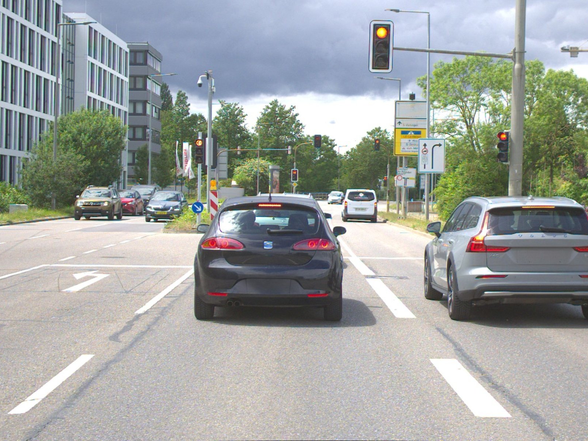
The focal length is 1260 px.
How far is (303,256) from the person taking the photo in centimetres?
1397

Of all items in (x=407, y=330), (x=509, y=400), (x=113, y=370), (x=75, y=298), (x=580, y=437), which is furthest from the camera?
(x=75, y=298)

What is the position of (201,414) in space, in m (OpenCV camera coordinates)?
(-0.64, 1.33, 8.73)

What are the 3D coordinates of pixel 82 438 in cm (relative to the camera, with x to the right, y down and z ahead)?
(-130, 133, 777)

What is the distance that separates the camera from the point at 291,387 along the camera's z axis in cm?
992

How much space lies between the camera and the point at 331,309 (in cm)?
1419

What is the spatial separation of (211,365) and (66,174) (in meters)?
53.9

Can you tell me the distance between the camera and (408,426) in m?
8.37

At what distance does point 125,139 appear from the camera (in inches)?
2874

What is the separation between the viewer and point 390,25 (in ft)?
111

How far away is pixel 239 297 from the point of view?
13874 mm

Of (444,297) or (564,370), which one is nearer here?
(564,370)

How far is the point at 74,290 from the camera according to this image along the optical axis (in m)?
18.5

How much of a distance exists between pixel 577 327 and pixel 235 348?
4331mm

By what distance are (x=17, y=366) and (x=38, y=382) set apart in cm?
94

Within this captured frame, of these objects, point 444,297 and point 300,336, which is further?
point 444,297

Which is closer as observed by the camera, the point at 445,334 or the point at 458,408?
the point at 458,408

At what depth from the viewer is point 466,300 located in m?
14.4

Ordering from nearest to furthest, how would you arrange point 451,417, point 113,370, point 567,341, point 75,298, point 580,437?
point 580,437
point 451,417
point 113,370
point 567,341
point 75,298

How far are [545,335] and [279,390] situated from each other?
15.5ft

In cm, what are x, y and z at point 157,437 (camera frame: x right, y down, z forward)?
(-86, 135, 791)

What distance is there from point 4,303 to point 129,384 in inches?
280

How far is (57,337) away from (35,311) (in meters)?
2.85
